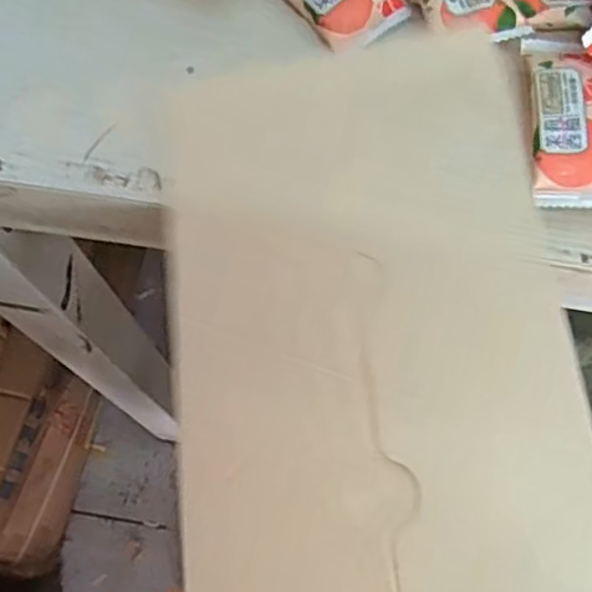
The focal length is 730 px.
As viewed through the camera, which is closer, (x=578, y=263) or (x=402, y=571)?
(x=402, y=571)

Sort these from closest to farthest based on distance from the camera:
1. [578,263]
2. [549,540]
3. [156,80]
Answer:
[549,540], [578,263], [156,80]

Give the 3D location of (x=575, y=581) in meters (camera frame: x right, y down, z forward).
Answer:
(0.077, 0.079, 0.203)

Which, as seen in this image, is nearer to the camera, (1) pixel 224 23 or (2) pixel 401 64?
(2) pixel 401 64

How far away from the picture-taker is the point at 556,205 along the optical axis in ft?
0.86

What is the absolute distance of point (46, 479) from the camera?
77.3 cm

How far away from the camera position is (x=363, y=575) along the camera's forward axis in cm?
21.4

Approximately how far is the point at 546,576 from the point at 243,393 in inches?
4.07

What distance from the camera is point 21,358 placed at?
73.4 cm

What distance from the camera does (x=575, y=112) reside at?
271mm

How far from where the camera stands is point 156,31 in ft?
1.01

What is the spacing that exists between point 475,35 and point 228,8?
0.345 feet

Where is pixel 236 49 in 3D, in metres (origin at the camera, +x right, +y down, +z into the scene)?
(-0.024, -0.101, 0.298)

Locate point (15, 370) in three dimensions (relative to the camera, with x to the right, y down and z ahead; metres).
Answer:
(-0.276, 0.073, 0.731)

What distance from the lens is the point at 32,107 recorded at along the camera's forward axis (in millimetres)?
294

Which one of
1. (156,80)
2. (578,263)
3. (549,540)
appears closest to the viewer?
(549,540)

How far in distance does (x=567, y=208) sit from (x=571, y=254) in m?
0.02

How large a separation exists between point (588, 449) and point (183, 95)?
19.8 cm

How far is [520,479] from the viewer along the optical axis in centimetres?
21.4

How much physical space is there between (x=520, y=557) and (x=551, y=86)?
17.2cm

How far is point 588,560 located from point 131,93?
23.3 centimetres

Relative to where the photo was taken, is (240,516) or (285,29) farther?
(285,29)

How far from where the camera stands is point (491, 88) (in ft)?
0.85
